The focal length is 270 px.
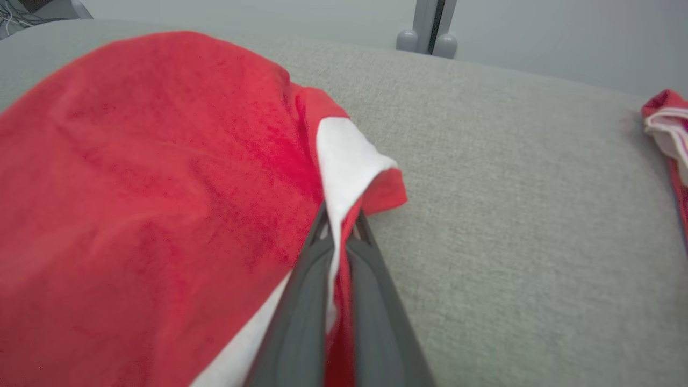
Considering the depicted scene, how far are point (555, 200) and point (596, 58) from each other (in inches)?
17.23

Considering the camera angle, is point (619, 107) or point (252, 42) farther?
point (252, 42)

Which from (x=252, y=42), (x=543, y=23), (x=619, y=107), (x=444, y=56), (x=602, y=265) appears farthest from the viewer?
(x=444, y=56)

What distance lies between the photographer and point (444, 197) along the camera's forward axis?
0.14 meters

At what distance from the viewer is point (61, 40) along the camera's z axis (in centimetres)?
29.9

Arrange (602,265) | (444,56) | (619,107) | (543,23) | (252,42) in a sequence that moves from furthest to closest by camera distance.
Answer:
(444,56) > (543,23) > (252,42) > (619,107) > (602,265)

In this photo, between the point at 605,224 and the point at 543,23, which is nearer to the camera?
the point at 605,224

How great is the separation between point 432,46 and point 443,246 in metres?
0.48

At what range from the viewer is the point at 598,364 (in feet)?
0.33

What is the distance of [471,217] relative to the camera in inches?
5.40

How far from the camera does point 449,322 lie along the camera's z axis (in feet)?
0.36

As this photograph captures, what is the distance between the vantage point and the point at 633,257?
0.12m

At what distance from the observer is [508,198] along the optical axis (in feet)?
0.47

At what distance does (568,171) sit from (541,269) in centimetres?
7.1

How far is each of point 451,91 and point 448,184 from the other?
0.09 meters

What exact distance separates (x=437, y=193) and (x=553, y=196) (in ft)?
0.21

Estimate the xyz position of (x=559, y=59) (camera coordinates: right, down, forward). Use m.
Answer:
(0.359, -0.214, 0.417)

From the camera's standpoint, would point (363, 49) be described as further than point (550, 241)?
Yes

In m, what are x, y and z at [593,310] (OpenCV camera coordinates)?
(0.112, 0.054, 0.111)

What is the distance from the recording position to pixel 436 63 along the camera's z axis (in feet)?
0.74

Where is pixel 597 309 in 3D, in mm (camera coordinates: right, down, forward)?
(115, 54, 111)

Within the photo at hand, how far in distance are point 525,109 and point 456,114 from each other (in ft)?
0.18

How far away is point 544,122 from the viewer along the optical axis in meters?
0.18
